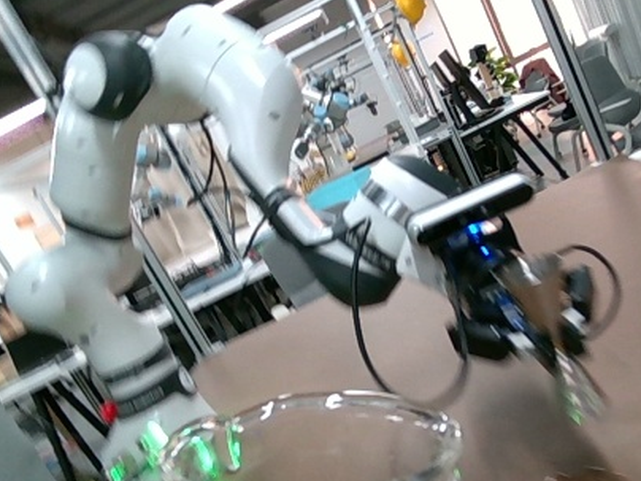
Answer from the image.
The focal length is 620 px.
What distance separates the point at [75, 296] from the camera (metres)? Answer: 0.88 metres
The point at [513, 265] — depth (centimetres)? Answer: 49 centimetres
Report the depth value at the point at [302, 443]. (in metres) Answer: 0.13 metres
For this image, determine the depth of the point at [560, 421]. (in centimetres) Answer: 60 centimetres
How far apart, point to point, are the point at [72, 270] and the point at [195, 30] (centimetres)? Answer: 36 centimetres
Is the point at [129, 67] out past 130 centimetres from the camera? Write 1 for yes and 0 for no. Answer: 0
